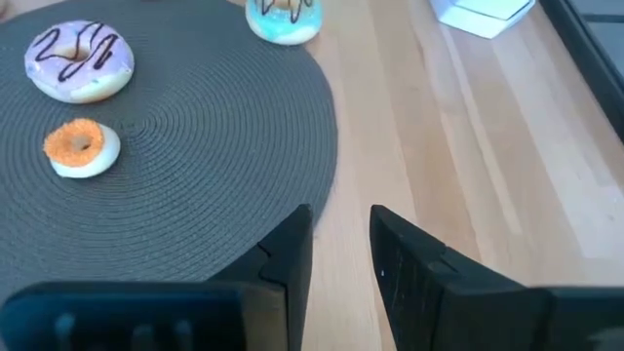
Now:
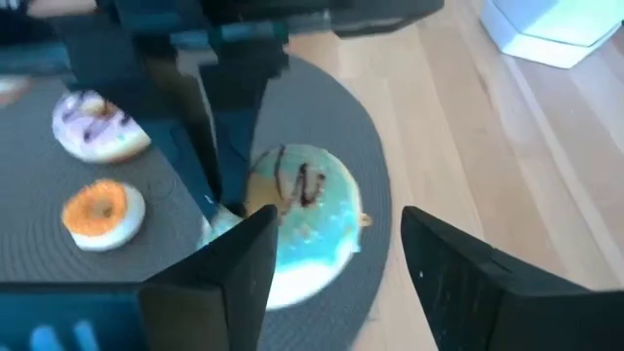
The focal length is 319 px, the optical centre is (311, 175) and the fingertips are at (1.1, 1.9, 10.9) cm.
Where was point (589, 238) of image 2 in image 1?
[485, 176]
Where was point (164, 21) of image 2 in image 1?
out of view
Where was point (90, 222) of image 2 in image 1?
[70, 154]
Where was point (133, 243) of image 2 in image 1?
[110, 172]
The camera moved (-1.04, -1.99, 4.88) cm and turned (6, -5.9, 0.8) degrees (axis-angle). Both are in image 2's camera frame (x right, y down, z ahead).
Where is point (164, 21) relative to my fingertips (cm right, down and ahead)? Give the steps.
Same point in image 1: out of view, so can't triangulate
Estimated depth ~ 10.2 cm
Right of the camera = (x - centre x) * depth / focal length = (164 - 311) * 10.2 / 319 = -4.7 cm
Down from the camera = (y - centre y) * depth / focal length = (21 - 175) * 10.2 / 319 = -4.9 cm
Offset = (right, down, depth) - fingertips = (-4.7, -4.9, 10.2) - (1.1, 1.9, 10.9) = (-5.8, -6.8, -0.7) cm
If I closed now, would that point be between the fingertips? no
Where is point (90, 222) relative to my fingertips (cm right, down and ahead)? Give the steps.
Same point in image 1: (70, 154)
Lens distortion: small, but the parallax is too slight for a reliable depth
Estimated depth ~ 21.2 cm
Right of the camera ~ -15.0 cm
Down from the camera ~ 3.2 cm
Offset = (right, down, depth) - fingertips = (-15.0, 3.2, 21.2) - (1.1, 1.9, 10.9) = (-16.1, 1.3, 10.3) cm
If I closed now, would that point be between the fingertips? no
